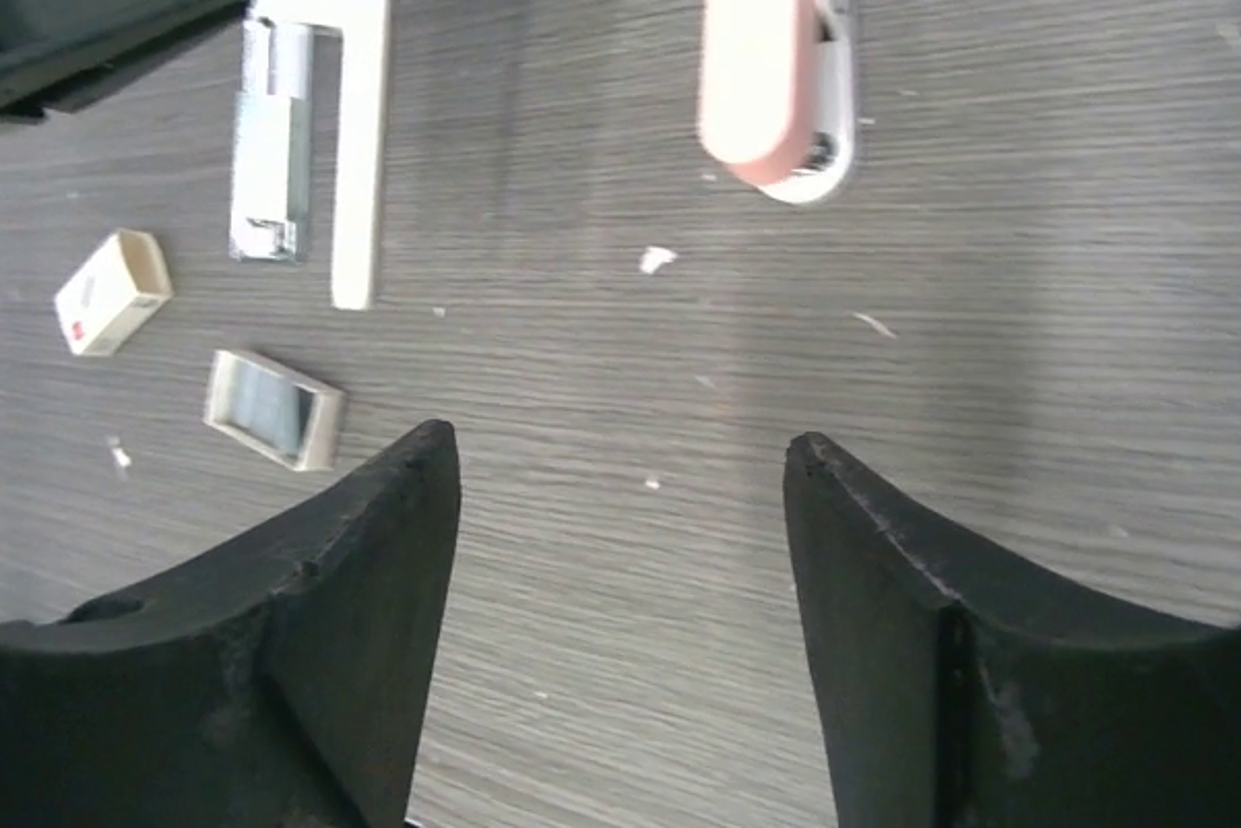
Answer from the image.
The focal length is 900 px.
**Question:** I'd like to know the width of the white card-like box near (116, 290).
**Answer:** 0.034 m

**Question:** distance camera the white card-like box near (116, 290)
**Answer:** 0.364 m

